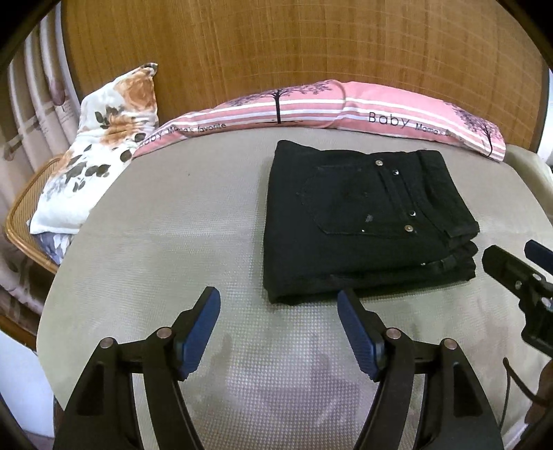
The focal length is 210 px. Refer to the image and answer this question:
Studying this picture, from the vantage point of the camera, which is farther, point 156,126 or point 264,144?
point 156,126

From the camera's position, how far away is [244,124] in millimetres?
424

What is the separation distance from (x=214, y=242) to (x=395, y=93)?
0.481 metres

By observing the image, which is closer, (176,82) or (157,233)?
(157,233)

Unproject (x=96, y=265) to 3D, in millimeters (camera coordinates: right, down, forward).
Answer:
(-289, 49, 245)

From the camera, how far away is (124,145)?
1.568 ft

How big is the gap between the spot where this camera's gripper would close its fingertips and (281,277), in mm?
53

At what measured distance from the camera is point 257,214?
0.897ft

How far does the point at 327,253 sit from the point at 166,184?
12.38 inches

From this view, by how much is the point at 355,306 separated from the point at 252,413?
0.134 m

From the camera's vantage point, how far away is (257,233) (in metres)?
0.254

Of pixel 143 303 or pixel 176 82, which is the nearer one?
pixel 143 303

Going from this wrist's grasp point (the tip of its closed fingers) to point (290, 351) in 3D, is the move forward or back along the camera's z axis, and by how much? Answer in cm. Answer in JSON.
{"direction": "forward", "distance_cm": 3.6}

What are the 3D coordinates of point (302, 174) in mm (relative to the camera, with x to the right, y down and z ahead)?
(32, -76, 262)

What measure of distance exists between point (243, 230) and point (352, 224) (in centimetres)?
12.8

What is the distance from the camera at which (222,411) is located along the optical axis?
0.431 feet

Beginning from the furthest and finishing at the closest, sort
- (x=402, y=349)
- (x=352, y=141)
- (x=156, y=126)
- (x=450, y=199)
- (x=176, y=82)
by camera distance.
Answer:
(x=156, y=126)
(x=176, y=82)
(x=352, y=141)
(x=450, y=199)
(x=402, y=349)

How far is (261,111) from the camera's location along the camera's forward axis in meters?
0.397

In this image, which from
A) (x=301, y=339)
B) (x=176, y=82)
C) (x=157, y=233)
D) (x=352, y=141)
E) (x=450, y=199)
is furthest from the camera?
(x=176, y=82)

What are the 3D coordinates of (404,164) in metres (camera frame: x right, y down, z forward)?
(0.173, -0.095, 0.242)

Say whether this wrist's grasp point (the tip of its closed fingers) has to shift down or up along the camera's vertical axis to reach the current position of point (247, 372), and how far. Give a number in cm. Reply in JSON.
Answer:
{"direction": "down", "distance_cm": 8.5}

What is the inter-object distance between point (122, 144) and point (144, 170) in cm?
22.4

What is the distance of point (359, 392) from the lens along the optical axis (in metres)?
0.133

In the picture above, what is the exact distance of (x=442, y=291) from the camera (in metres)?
0.176

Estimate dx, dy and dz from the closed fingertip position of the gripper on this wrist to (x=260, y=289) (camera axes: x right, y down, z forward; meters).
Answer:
(-0.017, 0.020, 0.077)

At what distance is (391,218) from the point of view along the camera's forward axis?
213mm

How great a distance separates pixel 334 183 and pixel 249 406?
0.257m
